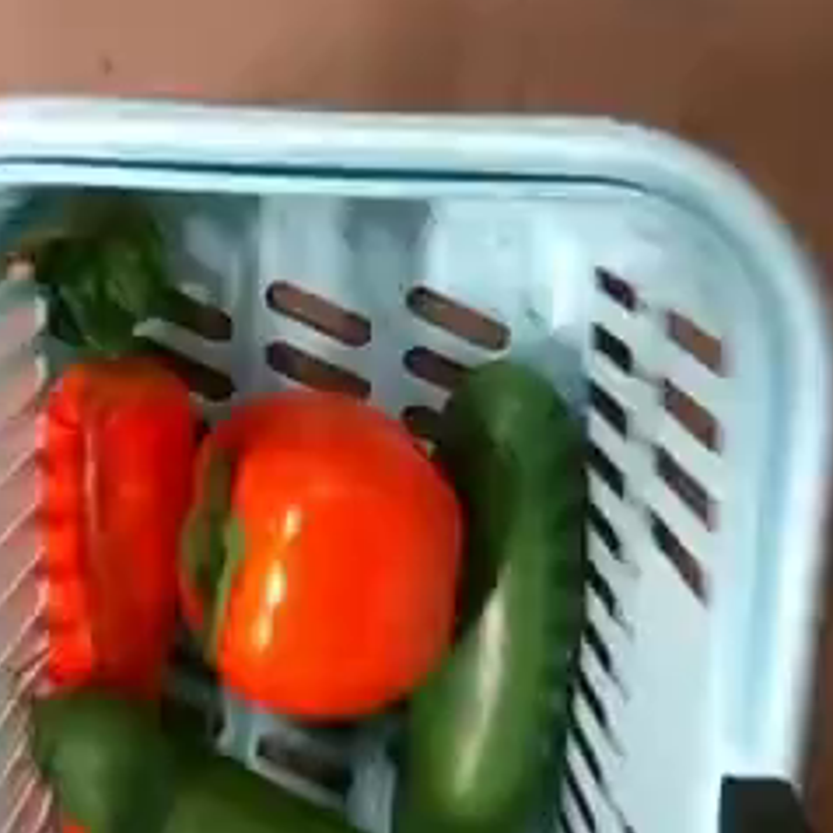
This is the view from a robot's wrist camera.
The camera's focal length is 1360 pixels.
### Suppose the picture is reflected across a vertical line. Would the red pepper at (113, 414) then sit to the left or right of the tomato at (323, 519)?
right

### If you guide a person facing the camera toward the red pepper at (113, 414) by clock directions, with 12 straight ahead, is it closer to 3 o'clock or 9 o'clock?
3 o'clock

